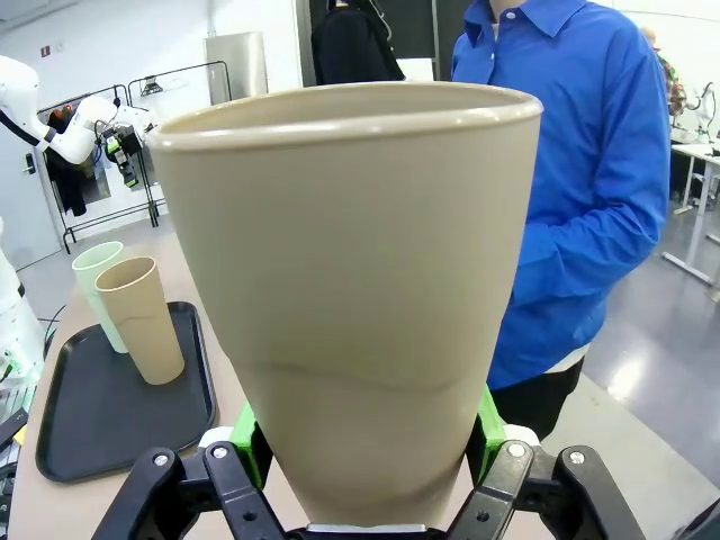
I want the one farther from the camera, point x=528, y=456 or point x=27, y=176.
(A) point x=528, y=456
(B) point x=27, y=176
(B) point x=27, y=176
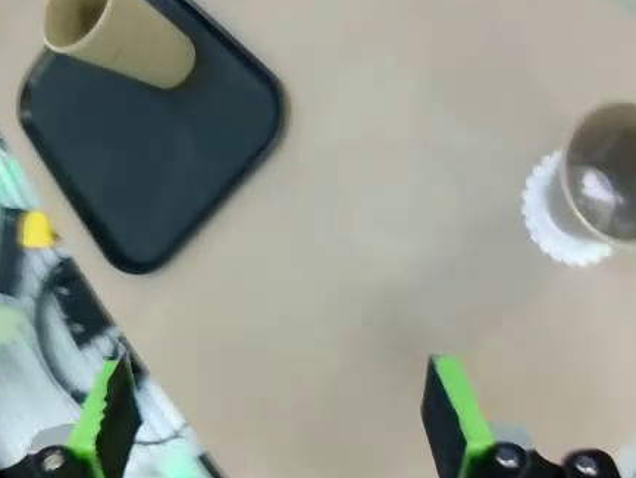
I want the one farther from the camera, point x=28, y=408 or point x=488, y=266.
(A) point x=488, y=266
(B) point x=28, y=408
(B) point x=28, y=408
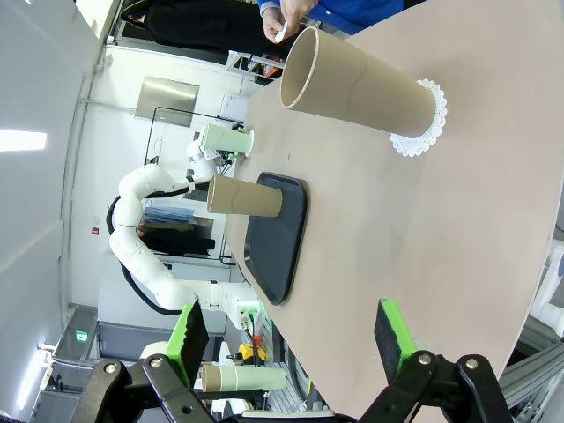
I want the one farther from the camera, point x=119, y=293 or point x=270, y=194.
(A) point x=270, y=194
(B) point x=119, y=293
(B) point x=119, y=293
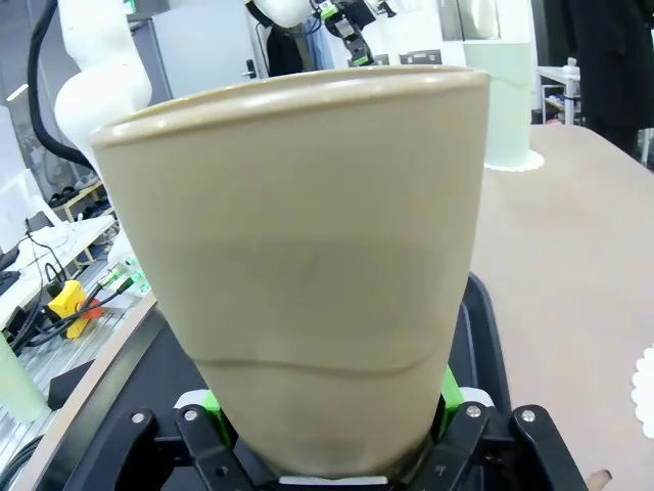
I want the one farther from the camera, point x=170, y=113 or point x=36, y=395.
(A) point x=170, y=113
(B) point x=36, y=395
(B) point x=36, y=395
